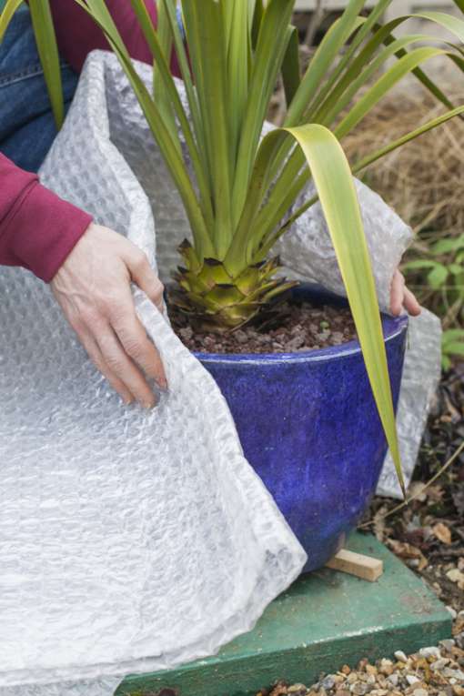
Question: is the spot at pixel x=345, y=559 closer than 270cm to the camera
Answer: yes

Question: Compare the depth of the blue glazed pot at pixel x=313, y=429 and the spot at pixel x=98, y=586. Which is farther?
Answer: blue glazed pot at pixel x=313, y=429

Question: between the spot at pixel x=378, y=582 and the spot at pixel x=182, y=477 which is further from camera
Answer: spot at pixel x=378, y=582

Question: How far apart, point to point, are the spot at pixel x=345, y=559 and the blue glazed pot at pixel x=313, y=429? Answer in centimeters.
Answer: 21

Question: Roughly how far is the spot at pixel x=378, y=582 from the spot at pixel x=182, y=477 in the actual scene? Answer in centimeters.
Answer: 38

